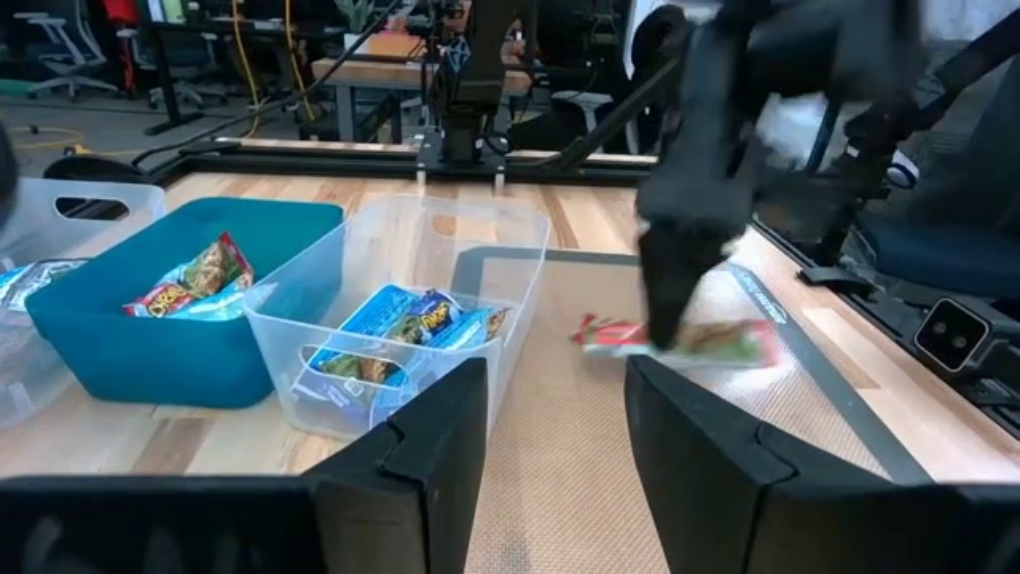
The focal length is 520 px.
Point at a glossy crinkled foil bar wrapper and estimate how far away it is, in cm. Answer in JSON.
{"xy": [727, 343], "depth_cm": 36.5}
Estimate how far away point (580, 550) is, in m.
0.25
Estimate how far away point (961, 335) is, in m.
0.37
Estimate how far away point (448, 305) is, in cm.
37.0
